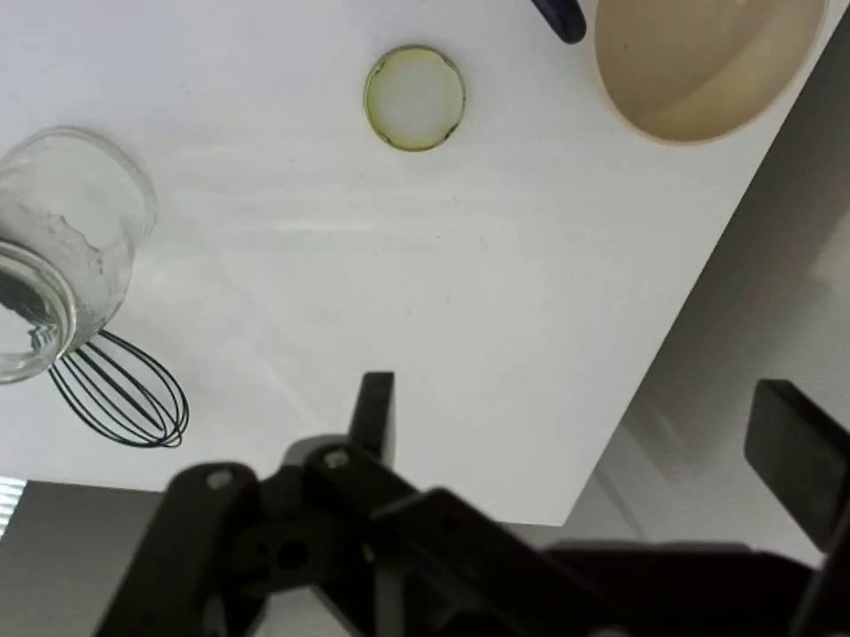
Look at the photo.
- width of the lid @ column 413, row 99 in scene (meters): 0.07
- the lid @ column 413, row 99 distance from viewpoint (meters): 0.43
